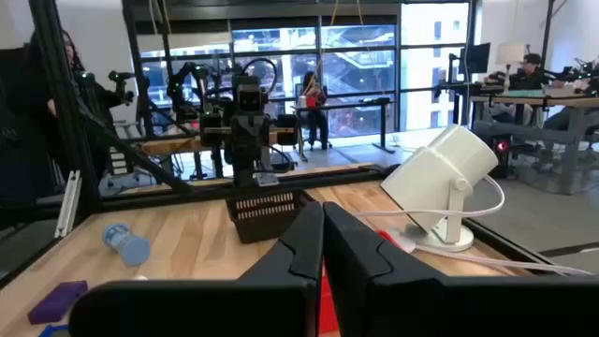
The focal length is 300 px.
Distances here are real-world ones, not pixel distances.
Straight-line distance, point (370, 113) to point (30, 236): 4.14m.
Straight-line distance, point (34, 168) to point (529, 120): 5.05m.
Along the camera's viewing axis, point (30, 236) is 0.61m out.
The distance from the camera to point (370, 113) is 4.33m.
